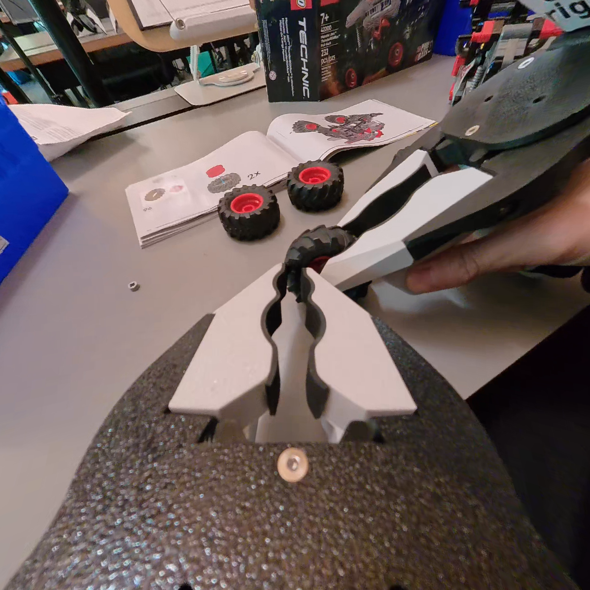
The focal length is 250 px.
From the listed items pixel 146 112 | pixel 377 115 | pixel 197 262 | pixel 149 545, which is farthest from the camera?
pixel 146 112

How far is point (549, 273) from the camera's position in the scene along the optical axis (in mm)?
162

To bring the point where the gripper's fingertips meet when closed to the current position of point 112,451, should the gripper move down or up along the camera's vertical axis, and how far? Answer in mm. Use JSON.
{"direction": "down", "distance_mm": 50}

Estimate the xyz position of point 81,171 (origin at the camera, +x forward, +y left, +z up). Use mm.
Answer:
(351, 303, 175)

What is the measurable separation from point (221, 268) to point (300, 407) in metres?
0.131

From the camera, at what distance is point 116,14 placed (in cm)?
33.6

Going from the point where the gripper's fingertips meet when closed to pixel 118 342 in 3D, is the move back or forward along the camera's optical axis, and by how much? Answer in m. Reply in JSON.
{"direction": "forward", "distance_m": 0.029}

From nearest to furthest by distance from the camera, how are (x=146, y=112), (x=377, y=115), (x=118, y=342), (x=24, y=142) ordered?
(x=118, y=342)
(x=24, y=142)
(x=377, y=115)
(x=146, y=112)

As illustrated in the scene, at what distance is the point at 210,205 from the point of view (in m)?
0.260

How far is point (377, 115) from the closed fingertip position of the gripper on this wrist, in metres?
0.336

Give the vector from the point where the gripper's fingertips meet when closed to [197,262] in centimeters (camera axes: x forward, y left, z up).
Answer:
(6.9, 8.7, 1.5)

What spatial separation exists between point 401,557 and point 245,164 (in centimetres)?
33.2

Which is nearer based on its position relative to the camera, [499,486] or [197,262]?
[499,486]

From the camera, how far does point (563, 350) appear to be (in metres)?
0.150

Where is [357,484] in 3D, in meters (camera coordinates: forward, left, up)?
(0.047, -0.012, -0.036)

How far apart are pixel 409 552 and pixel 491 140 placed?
14.2 centimetres

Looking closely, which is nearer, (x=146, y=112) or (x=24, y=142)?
(x=24, y=142)

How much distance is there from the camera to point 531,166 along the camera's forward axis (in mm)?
90

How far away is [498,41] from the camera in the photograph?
23.8 centimetres

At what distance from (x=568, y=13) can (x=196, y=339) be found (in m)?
0.192

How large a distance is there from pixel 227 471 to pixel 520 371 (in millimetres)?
176

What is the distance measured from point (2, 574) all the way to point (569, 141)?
0.295 meters

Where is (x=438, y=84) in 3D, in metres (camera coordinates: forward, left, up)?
(0.394, -0.229, 0.335)

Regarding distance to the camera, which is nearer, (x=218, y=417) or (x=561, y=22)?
(x=218, y=417)

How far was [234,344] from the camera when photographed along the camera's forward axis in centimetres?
8.4

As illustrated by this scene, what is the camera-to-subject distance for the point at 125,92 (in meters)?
1.383

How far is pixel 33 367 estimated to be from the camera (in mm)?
177
